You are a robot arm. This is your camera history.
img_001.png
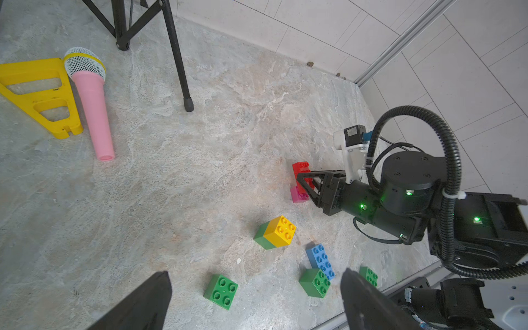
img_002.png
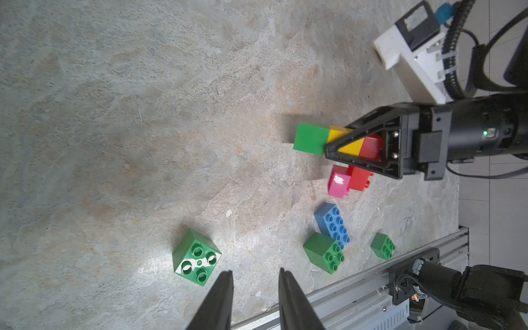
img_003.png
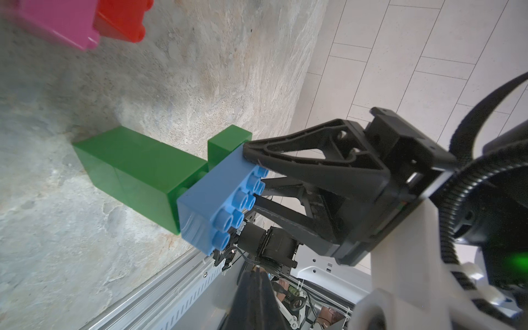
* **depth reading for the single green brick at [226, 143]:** 122 millimeters
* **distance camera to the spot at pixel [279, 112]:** 454 millimeters
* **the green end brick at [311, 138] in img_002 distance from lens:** 225 millimeters
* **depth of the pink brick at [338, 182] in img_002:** 229 millimeters
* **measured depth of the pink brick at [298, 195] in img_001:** 393 millimeters
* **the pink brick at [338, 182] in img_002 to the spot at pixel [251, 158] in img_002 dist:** 112 millimeters
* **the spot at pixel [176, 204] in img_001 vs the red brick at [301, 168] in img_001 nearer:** the spot at pixel [176, 204] in img_001
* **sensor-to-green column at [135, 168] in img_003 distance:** 98 millimeters
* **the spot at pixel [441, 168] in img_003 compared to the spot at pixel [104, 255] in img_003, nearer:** the spot at pixel [441, 168] in img_003
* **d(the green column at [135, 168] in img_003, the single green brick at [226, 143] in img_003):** 53 millimeters
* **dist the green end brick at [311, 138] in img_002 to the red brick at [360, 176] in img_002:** 73 millimeters
